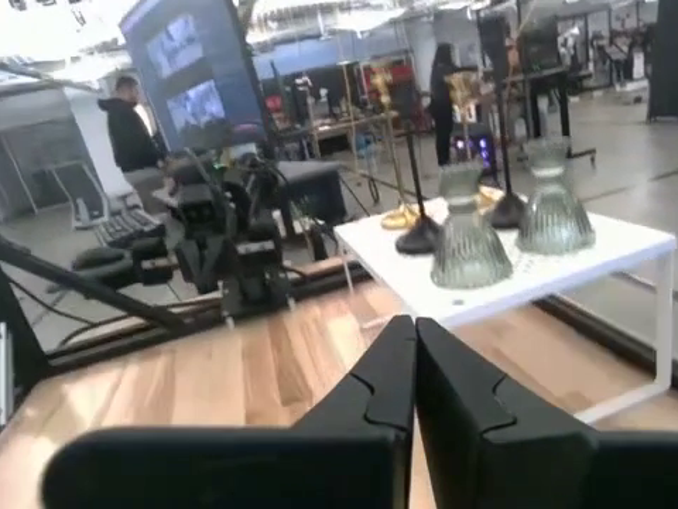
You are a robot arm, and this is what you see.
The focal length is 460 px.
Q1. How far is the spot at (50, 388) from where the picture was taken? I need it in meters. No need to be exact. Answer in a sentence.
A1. In this image, the depth of the spot at (50, 388) is roughly 0.7 meters.

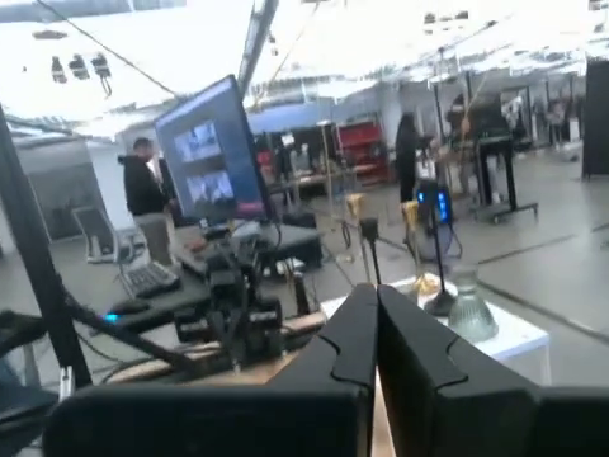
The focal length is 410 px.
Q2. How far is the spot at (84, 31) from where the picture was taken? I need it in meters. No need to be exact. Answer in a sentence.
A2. In this image, the depth of the spot at (84, 31) is roughly 4.1 meters.

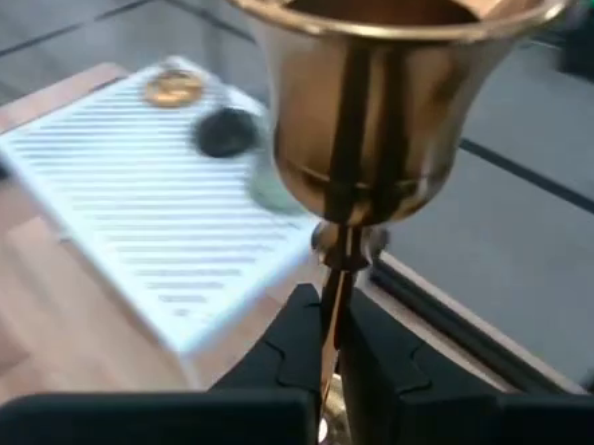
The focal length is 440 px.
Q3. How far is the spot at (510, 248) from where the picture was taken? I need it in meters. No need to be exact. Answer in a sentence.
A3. In this image, the depth of the spot at (510, 248) is roughly 1.6 meters.

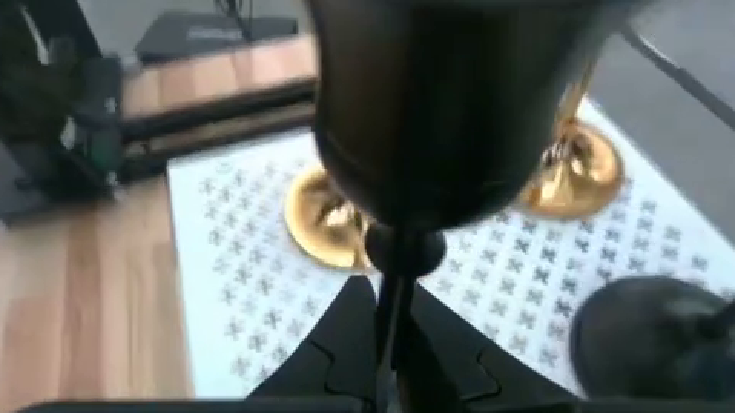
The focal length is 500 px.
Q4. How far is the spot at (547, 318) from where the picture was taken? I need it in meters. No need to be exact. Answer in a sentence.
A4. In this image, the depth of the spot at (547, 318) is roughly 0.2 meters.

